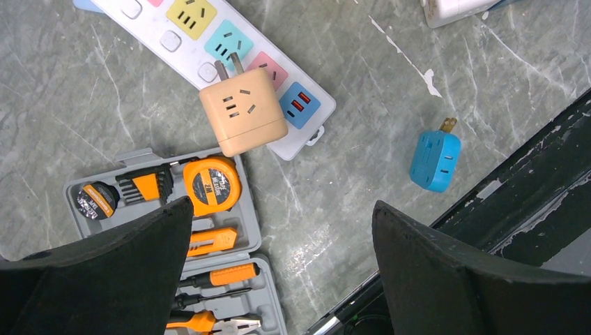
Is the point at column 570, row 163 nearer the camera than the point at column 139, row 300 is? no
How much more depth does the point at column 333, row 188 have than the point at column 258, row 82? 4.4 in
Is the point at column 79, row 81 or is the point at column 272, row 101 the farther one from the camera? the point at column 79, row 81
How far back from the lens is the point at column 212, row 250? 13.1 in
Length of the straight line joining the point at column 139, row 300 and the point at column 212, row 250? 9.6 in
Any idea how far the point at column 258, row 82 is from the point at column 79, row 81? 9.1 in
